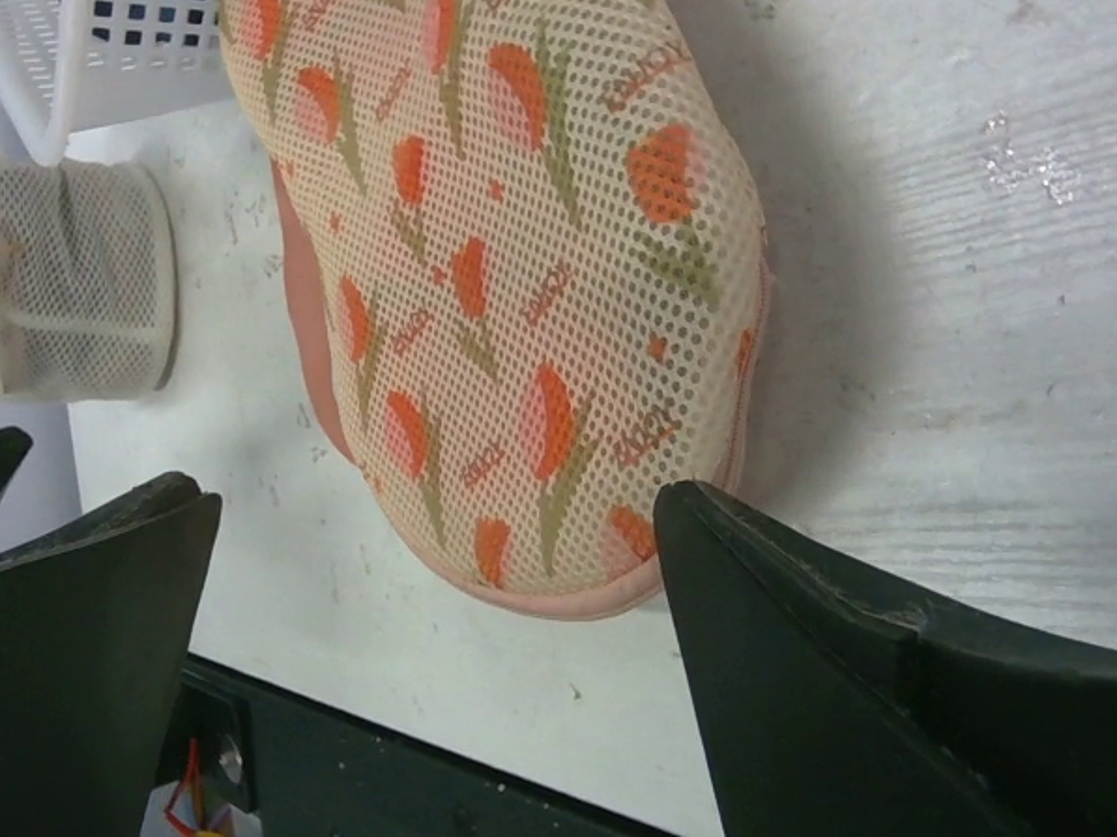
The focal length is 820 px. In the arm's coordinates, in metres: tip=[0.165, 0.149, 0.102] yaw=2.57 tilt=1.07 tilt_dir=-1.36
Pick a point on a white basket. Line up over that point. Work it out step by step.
White basket: pixel (103, 58)
Where the gripper would land: (622, 439)
Gap right in the image ≈ -0.236 m
Gap up in the image ≈ 0.111 m
Image right, in the arm's axes = (cos(yaw), sin(yaw)) = (cos(2.57), sin(2.57)) = (-0.841, 0.541)
Image up, in the arm's axes = (-sin(yaw), cos(yaw)) = (-0.541, -0.841)
Move = gap right × image right + gap up × image up = -0.236 × (-0.841, 0.541) + 0.111 × (-0.541, -0.841) = (0.138, -0.221) m
New position = tip + move = (0.165, 0.149) + (0.138, -0.221) = (0.303, -0.072) m
Length of the move = √(0.138² + (-0.221)²) = 0.261 m
Lined up before moving (within 0.02 m)? 0.261 ≥ 0.02, so no
